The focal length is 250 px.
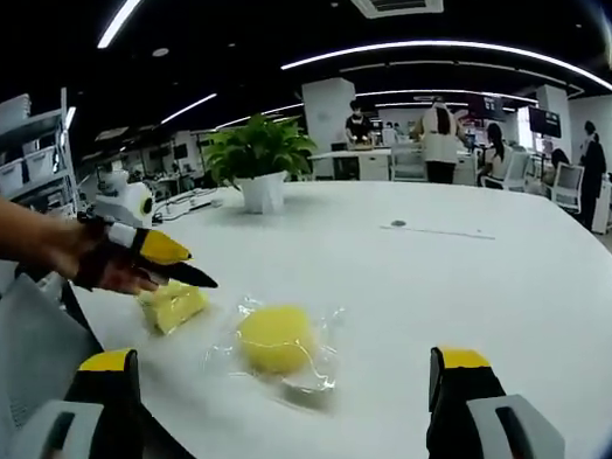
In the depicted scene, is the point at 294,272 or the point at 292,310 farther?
the point at 294,272

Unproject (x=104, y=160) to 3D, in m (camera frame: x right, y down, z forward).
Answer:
(-5.148, -1.920, 4.633)

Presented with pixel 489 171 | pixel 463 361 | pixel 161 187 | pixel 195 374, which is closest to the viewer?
pixel 463 361

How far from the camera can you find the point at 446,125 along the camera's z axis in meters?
2.156

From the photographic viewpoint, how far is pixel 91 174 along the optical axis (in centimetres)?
447.2

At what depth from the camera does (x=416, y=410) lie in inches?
6.20

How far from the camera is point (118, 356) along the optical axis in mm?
73

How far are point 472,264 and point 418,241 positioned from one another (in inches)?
5.48

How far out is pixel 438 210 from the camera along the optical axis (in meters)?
0.653

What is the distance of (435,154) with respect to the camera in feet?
7.580

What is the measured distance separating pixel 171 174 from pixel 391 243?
605.1 cm

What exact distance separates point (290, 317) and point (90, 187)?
691.2cm

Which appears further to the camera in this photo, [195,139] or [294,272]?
[195,139]

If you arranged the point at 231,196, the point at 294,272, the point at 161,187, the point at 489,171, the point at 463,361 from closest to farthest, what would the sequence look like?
the point at 463,361 < the point at 294,272 < the point at 231,196 < the point at 489,171 < the point at 161,187

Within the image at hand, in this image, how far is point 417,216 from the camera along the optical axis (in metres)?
0.625

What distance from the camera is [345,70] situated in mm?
4594

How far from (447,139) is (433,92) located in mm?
3896

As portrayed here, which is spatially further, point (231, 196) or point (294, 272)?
point (231, 196)

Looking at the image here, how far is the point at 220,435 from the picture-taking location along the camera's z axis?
0.497ft

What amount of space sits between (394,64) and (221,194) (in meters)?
4.962

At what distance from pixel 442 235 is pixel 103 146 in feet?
23.562

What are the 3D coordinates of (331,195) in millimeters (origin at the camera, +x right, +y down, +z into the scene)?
(102, -138, 993)

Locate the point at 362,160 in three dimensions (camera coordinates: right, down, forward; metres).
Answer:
(0.763, -0.921, 3.150)
